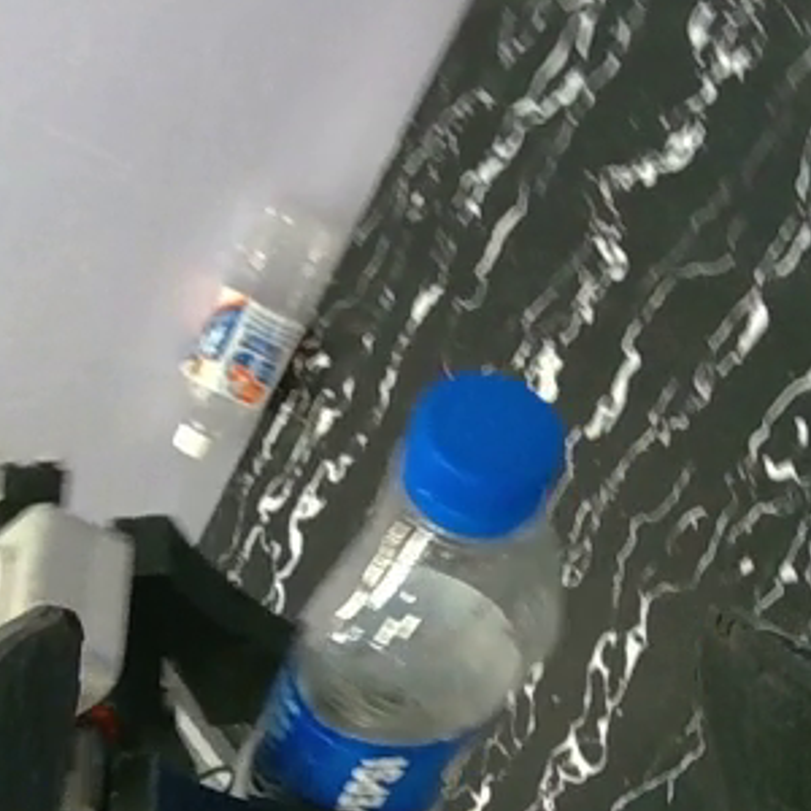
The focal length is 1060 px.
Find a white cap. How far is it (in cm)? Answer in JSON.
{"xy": [193, 441], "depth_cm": 78.8}
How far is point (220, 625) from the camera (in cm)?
30.7
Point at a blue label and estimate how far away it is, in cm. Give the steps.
Position in the image: (379, 779)
Endpoints: (269, 724), (442, 786)
Apparent size = sqrt((442 - 269)^2 + (786 - 724)^2) = 184 px
Physical size ≈ 5.2 cm
Depth = focal length * physical size / apparent size = 1060 * 5.2 / 184 = 30.0 cm
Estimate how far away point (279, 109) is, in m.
0.754
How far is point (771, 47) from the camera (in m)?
0.562
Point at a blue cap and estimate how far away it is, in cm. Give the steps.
Position in the image: (482, 460)
Endpoints: (467, 536), (500, 374)
Apparent size = sqrt((500 - 467)^2 + (536 - 374)^2) = 165 px
Physical size ≈ 3.3 cm
Depth = focal length * physical size / apparent size = 1060 * 3.3 / 165 = 21.2 cm
